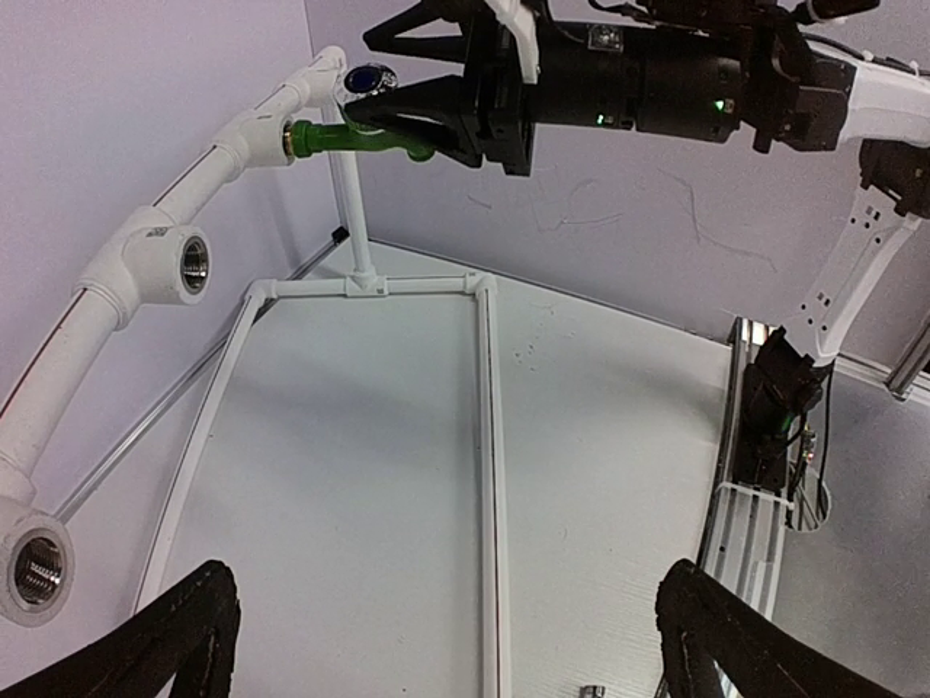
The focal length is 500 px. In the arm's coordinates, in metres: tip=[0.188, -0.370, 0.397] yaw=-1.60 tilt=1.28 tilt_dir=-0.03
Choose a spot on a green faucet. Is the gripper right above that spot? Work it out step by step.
Green faucet: at (356, 140)
Spot straight below the gripper: below the picture
Gap right in the picture ~ -0.062 m
Gap up in the picture ~ 0.277 m
Picture right, in the arm's axes = (cos(yaw), sin(yaw)) = (cos(-1.60), sin(-1.60)) = (-0.029, -1.000)
Picture up, in the arm's axes = (-sin(yaw), cos(yaw)) = (1.000, -0.029)
Move = gap right * picture right + gap up * picture up = -0.062 * (-0.029, -1.000) + 0.277 * (1.000, -0.029) = (0.279, 0.054) m
Target = tip + move = (0.188, -0.370) + (0.279, 0.054) = (0.467, -0.316) m
Distance to move = sqrt(0.279**2 + 0.054**2) = 0.284 m
Lined up (within 0.02 m)? 0.284 >= 0.02, so no
